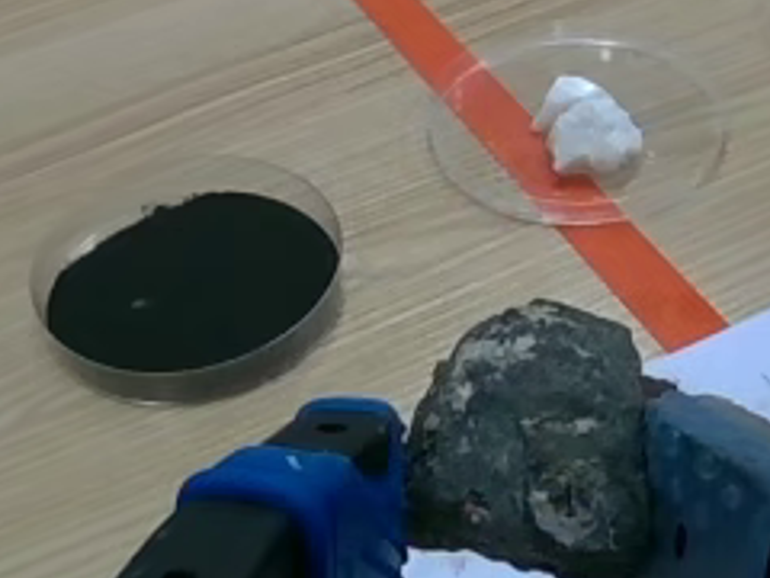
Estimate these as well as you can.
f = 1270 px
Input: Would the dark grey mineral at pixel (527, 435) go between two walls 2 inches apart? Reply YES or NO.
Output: YES
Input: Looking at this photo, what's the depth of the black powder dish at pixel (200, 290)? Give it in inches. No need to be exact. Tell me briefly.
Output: Looks like 14 inches.
